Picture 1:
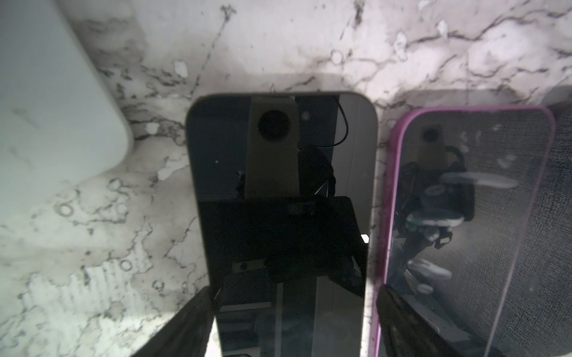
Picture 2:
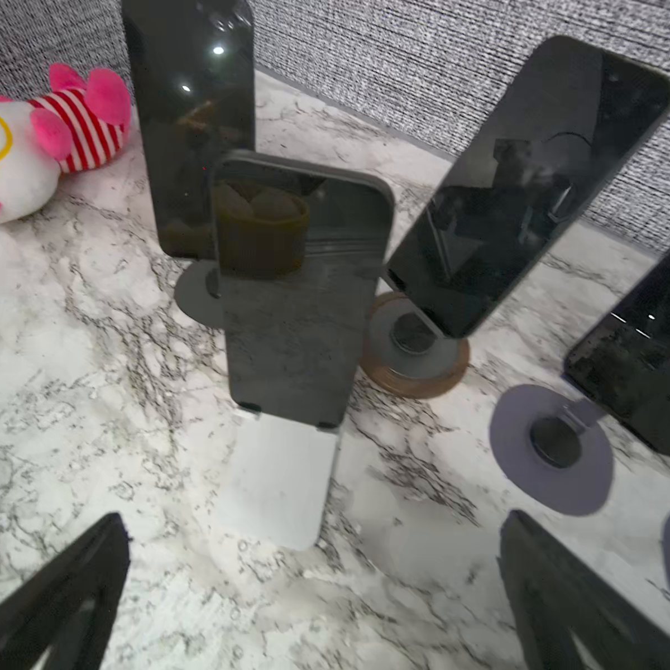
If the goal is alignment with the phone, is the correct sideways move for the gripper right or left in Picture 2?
right

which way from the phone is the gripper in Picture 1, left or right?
left

